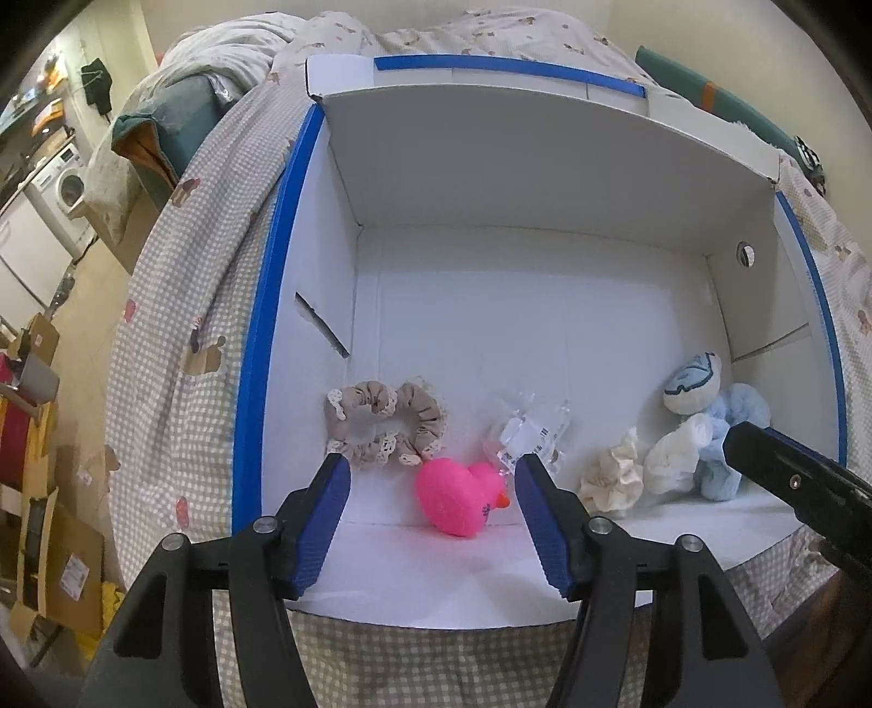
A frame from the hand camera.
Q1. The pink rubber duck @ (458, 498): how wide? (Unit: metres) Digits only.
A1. 0.045

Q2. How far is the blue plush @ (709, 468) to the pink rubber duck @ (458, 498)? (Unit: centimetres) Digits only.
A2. 17.7

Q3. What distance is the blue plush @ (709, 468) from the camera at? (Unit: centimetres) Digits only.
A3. 16.5

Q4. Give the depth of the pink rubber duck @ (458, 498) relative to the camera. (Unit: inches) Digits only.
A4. 6.3

